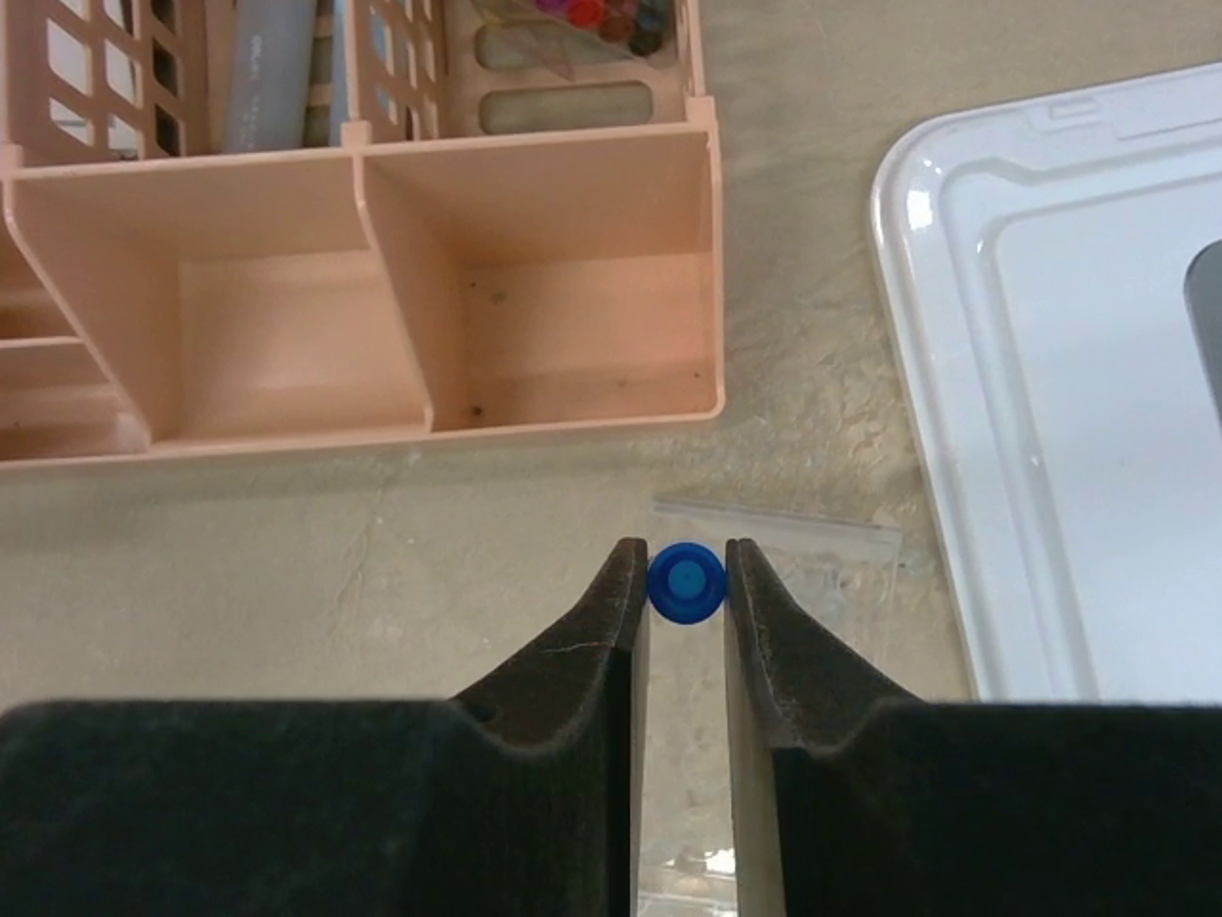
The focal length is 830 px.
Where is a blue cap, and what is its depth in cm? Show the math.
Location: (684, 572)
Edge pixels: (687, 543), (687, 623)
Span in the image = 623 - 543 = 80 px
True span ≈ 1.3 cm
Depth = focal length × true span / span in the image = 830 × 1.3 / 80 = 13.5 cm
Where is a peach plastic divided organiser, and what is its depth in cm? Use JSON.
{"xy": [430, 281], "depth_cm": 23.6}
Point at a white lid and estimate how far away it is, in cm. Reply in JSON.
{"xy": [1112, 449], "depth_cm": 25.9}
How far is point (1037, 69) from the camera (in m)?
0.28
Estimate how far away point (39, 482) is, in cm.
27.0
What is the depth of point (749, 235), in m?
0.28
